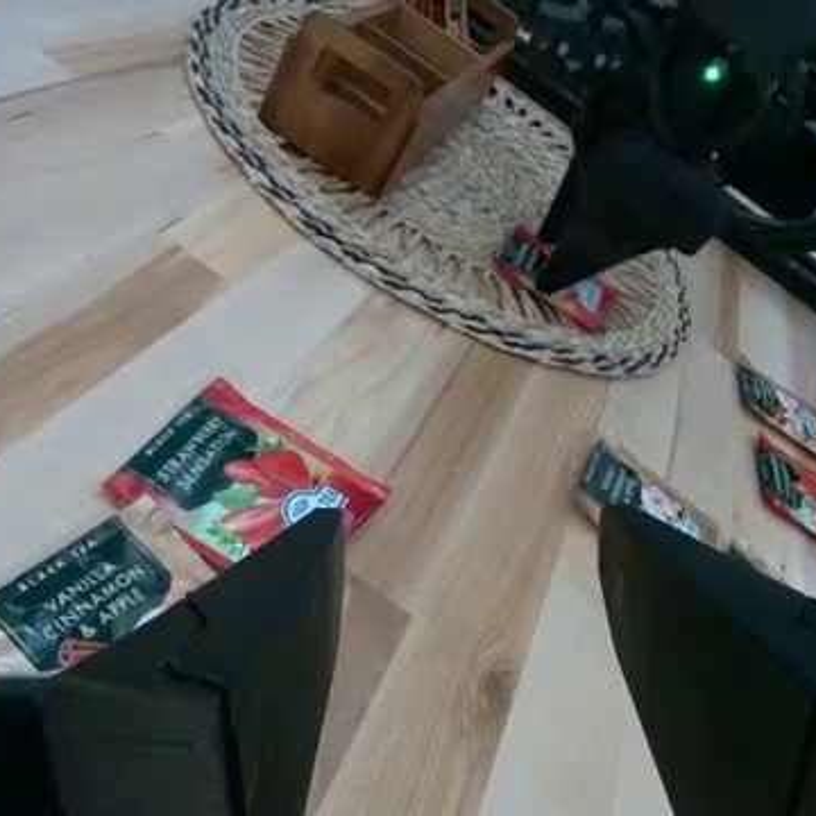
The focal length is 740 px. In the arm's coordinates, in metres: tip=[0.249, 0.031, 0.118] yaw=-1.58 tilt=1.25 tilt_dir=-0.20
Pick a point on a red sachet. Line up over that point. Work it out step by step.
Red sachet: pixel (248, 474)
Spot straight below the gripper: below the picture
Offset right in the picture ≈ -0.011 m
Offset up in the picture ≈ 0.105 m
Picture right, in the arm's axes = (cos(yaw), sin(yaw)) = (cos(-1.58), sin(-1.58)) = (-0.009, -1.000)
Picture up, in the arm's axes = (-sin(yaw), cos(yaw)) = (1.000, -0.009)
Move = offset right × picture right + offset up × picture up = -0.011 × (-0.009, -1.000) + 0.105 × (1.000, -0.009) = (0.105, 0.010) m
Target = tip + move = (0.249, 0.031) + (0.105, 0.010) = (0.354, 0.041) m
Length of the move = √(0.105² + 0.010²) = 0.105 m
Lined up already (within 0.02 m)? 0.105 ≥ 0.02, so no
